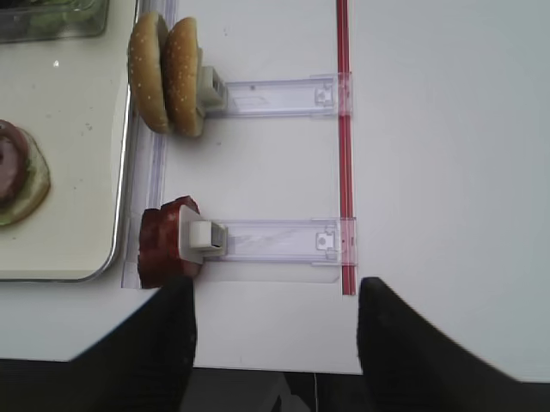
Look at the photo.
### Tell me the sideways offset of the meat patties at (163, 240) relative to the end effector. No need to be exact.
Left: 8 centimetres.

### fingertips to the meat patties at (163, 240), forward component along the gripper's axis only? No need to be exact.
16 centimetres.

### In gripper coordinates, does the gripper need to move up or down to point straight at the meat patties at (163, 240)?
Down.

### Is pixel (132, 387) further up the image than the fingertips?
No.

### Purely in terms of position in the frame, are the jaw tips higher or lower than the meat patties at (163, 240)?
Lower.

